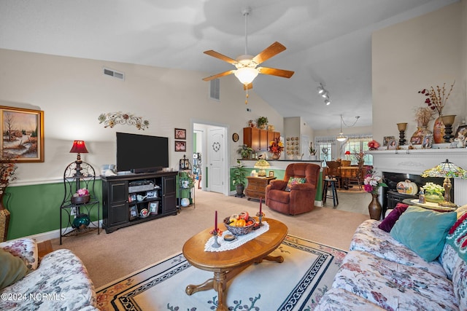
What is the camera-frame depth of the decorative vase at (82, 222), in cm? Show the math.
Edges: (72, 221), (90, 221)
Physical span parallel to the image plane ≈ 27.3 cm
Apparent span = 90 - 72 = 18 px
Focal length ≈ 200 px
Depth = focal length · physical span / apparent span = 200 · 27.3 / 18 = 303.3 cm
